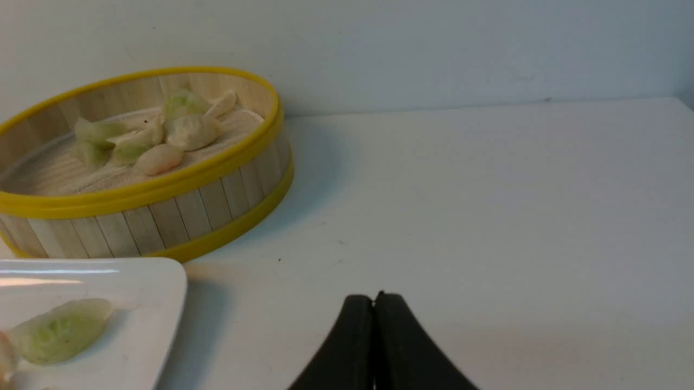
Set the gripper width for the whitish dumpling at <193, 130>: how wide is it? Use a full sentence. Answer: A gripper closing on the whitish dumpling at <193, 130> needs an opening of about 34mm.
How long is the whitish dumpling at <193, 130> from one end to the other? Use a full sentence. Answer: The longest measurement of the whitish dumpling at <193, 130> is around 50mm.
Which object lies further away from the lens, the pale green dumpling at <184, 103> or the glossy white square plate? Use a full sentence. Answer: Between the pale green dumpling at <184, 103> and the glossy white square plate, the more distant from the lens is the pale green dumpling.
what depth is the whitish dumpling at <193, 130> at
Use a full sentence. Answer: From the lens, the whitish dumpling at <193, 130> is about 469mm away.
